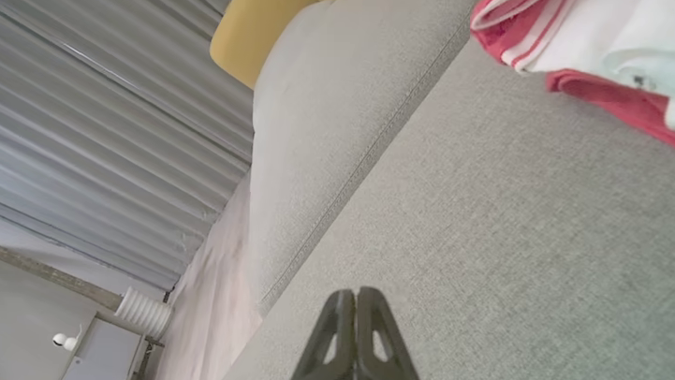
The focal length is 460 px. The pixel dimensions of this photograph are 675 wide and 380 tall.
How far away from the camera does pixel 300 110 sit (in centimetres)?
90.0

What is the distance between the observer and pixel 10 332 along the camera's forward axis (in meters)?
2.68

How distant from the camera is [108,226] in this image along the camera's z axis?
3741 mm

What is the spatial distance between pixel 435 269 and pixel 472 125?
0.328 feet

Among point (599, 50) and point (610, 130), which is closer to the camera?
point (599, 50)

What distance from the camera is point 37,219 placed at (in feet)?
11.92

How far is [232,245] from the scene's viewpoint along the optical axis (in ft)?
9.18

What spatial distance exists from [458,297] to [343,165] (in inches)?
15.88

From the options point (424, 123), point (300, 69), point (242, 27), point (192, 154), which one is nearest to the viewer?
point (424, 123)

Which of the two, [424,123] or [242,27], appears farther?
[242,27]

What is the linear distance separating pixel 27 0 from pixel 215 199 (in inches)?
69.18

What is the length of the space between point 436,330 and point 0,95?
4.01 meters

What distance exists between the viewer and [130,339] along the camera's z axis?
2.88 meters

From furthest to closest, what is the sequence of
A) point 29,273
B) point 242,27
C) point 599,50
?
point 29,273 → point 242,27 → point 599,50

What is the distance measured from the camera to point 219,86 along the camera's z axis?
3.56 meters

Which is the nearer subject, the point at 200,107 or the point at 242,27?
the point at 242,27

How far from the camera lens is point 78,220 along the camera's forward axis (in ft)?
12.08

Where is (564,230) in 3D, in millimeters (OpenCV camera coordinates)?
(88, 16, 176)

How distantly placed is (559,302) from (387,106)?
0.44m

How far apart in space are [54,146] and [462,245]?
392.4 cm

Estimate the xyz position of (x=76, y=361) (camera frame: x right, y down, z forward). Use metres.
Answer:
(-1.456, 0.949, 2.478)

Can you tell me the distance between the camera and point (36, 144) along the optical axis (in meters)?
3.48

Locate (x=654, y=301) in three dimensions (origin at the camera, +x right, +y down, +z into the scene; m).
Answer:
(0.097, 0.033, 0.133)
